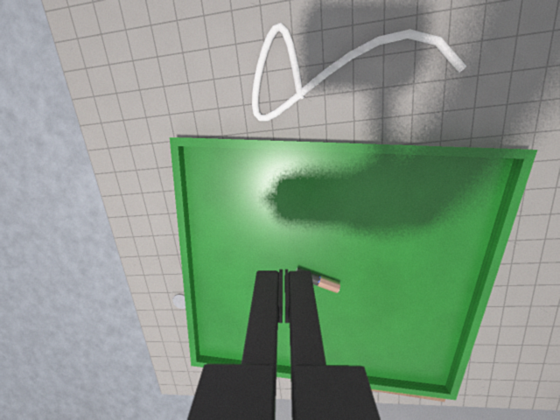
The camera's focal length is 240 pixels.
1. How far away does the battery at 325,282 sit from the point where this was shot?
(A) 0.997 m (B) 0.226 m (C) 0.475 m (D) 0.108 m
B
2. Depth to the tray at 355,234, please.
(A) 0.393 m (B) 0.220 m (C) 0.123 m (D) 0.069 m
B
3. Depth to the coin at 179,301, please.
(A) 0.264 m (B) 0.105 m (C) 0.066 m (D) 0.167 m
A
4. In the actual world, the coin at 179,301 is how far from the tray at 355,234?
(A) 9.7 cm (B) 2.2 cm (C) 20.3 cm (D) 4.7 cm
C
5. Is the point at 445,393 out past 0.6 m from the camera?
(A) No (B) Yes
A
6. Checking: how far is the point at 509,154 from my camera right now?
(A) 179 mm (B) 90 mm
A
